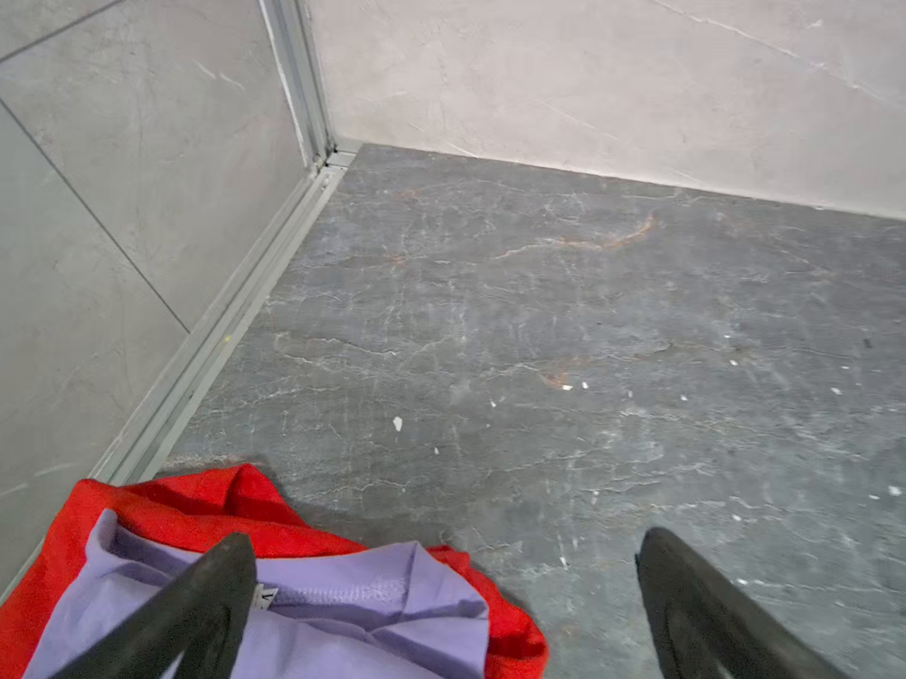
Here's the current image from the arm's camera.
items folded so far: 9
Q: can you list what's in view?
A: there's a red piece of clothing, a lilac one on top of it, two dark gripper fingers, a grey surface, pale walls and a metal track.
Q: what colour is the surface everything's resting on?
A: it's dark grey with some lighter streaks and specks.
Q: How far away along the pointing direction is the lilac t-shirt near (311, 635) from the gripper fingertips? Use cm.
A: 4.3 cm.
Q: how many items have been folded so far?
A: 9 items have been folded so far.
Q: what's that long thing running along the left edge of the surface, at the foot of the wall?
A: that's a metal track or rail, like the kind for a sliding door.
